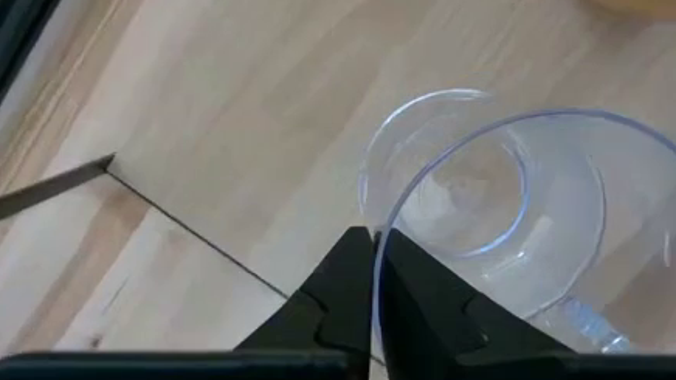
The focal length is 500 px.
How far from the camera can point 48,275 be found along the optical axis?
275 mm

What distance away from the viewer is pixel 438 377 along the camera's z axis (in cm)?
6.6

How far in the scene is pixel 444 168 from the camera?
19.5 cm

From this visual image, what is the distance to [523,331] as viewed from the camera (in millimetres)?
65

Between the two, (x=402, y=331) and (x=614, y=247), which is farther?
(x=614, y=247)

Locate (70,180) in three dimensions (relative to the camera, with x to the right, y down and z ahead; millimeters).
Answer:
(-102, -4, 190)

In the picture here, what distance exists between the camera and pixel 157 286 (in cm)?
27.2

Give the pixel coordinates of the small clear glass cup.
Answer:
(549, 239)

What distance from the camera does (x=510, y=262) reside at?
19.1 cm

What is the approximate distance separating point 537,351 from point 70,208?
10.32 inches

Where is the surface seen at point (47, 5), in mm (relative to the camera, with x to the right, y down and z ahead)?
(-141, -89, 236)

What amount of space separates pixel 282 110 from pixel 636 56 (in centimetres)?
13.6

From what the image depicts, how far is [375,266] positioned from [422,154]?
119mm

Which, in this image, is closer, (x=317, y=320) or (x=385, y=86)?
(x=317, y=320)

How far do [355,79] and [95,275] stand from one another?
0.599 ft

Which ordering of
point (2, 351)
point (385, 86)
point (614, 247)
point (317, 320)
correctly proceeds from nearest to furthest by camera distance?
point (317, 320)
point (385, 86)
point (614, 247)
point (2, 351)

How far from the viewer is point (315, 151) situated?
201mm

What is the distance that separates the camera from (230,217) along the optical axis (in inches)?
8.49
